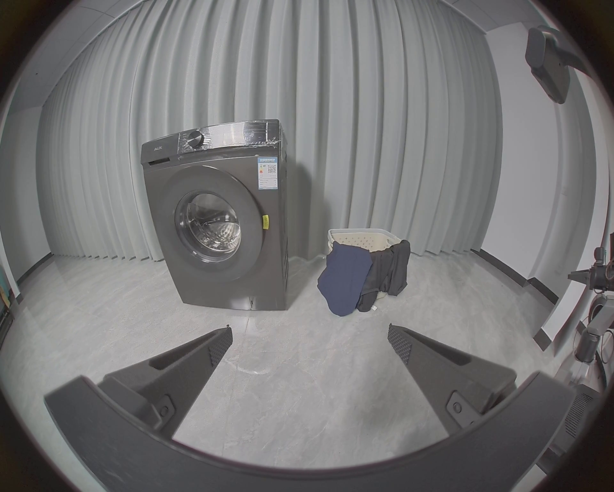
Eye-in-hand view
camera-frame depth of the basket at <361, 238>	98.2 cm
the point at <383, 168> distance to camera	108.3 cm
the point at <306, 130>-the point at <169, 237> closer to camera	the point at <169, 237>
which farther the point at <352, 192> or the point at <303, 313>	the point at <352, 192>
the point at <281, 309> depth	80.2 cm
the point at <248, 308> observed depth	78.9 cm
